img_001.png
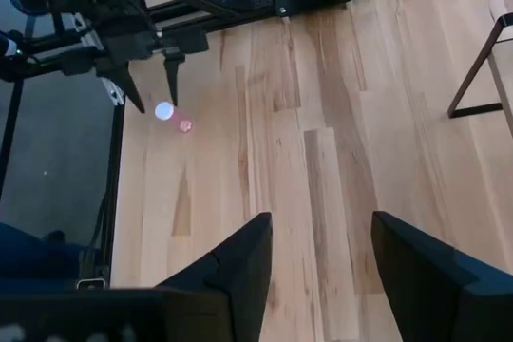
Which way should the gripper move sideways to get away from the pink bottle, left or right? right
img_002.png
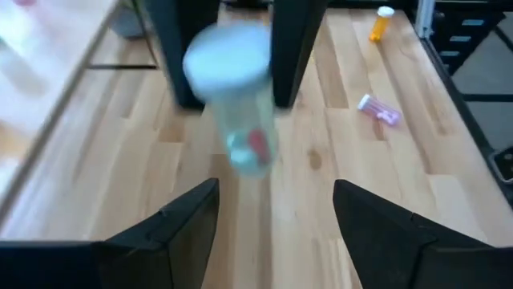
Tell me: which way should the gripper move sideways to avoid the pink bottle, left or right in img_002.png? left
